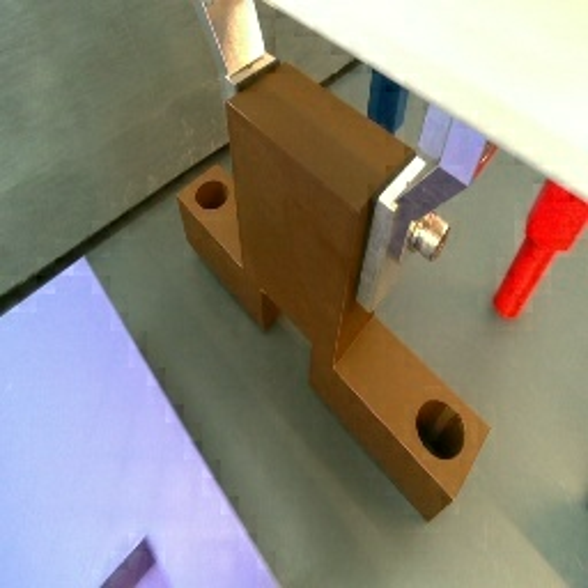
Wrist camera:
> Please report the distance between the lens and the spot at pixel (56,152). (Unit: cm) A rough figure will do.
Approximately 23 cm.
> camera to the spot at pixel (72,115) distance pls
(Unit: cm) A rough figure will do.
The spot at pixel (72,115) sits about 23 cm away.
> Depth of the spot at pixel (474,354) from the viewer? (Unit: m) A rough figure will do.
Somewhere near 0.20 m.
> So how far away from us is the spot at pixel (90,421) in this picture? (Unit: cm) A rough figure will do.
It's 13 cm away.
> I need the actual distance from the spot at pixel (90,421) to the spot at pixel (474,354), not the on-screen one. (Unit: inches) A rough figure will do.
Best guess: 7 in.
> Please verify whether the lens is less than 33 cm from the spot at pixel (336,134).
Yes
